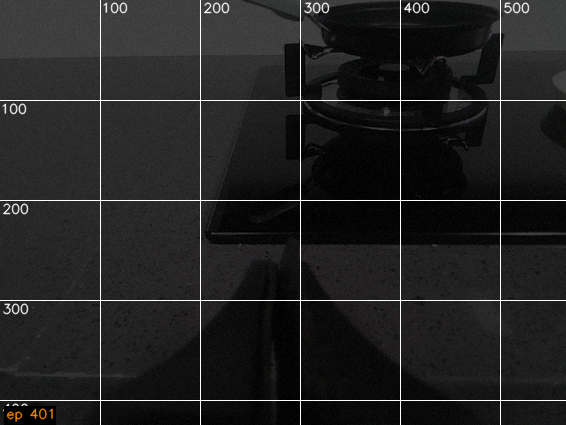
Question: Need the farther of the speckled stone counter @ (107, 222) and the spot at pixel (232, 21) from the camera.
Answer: Looks like the spot at pixel (232, 21).

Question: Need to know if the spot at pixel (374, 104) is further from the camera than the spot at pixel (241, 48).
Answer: No.

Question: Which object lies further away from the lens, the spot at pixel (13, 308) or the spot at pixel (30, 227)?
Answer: The spot at pixel (30, 227) sits farther back.

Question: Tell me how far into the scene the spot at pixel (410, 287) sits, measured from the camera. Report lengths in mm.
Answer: 208 mm or so.

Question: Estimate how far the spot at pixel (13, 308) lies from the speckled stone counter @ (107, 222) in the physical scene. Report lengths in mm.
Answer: Close to 75 mm.

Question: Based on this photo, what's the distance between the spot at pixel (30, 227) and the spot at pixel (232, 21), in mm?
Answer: It's about 498 mm.

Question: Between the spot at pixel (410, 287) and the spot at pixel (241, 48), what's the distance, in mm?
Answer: 567 mm

